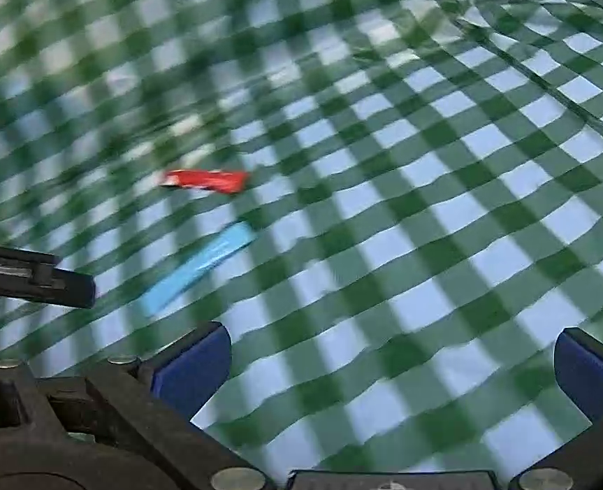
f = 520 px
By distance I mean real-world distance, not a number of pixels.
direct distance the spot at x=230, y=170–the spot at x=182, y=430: 44 cm
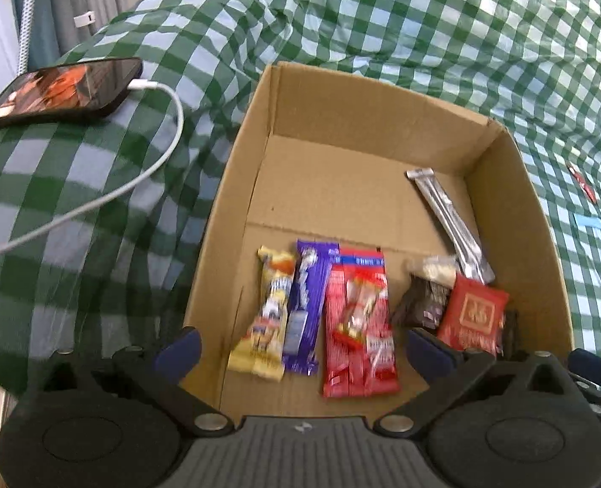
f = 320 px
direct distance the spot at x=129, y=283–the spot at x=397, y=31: 59 cm
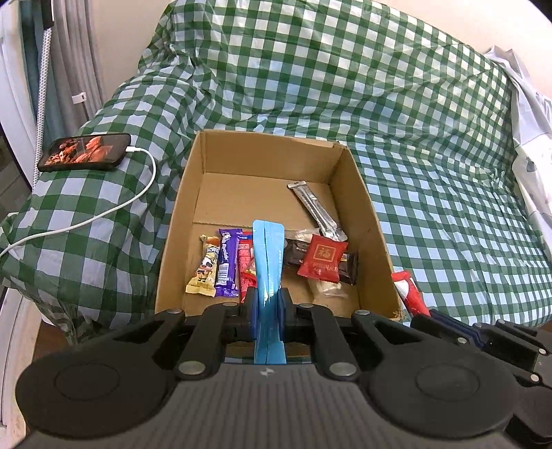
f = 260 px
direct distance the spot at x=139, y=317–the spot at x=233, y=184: 30 cm
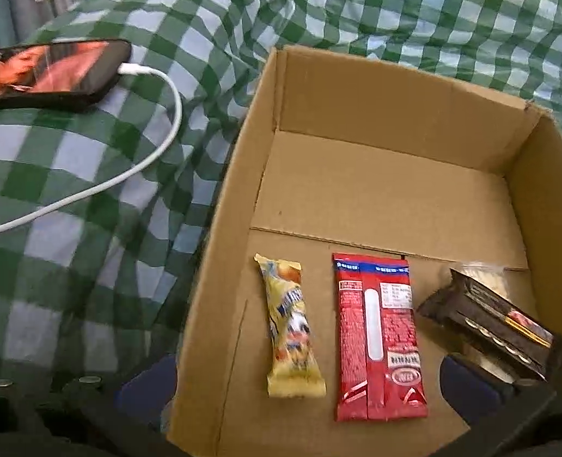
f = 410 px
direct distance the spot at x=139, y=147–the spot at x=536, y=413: 29 cm
